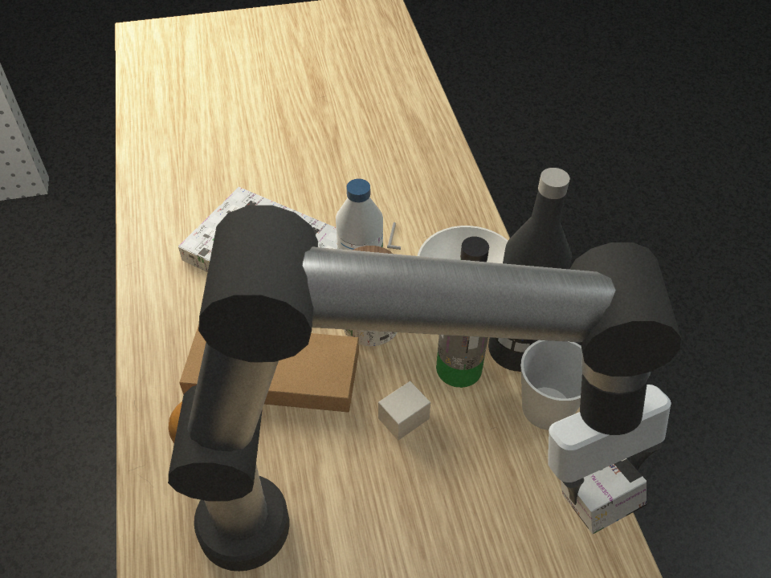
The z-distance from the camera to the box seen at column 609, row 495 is 30.8 inches.
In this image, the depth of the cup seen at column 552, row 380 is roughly 39.1 inches.
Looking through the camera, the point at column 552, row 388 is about 39.5 inches away.
